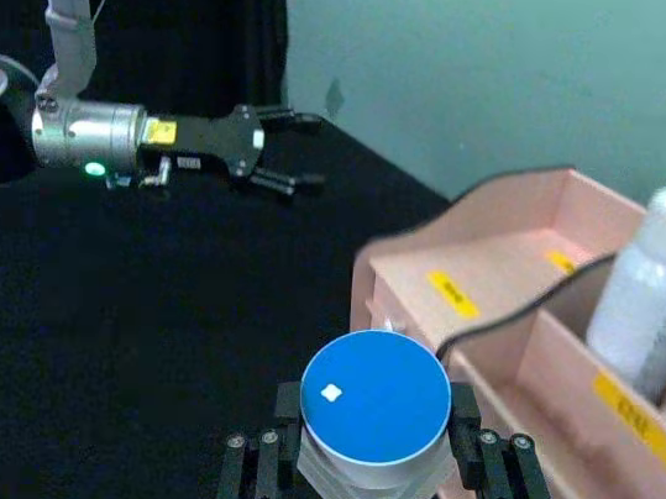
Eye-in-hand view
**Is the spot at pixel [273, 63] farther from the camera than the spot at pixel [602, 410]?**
Yes

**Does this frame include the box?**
Yes

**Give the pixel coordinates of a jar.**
[376, 399]

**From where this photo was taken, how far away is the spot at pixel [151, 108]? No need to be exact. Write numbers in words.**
Ninety-five centimetres

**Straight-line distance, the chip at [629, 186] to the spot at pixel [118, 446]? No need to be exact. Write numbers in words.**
No chip visible

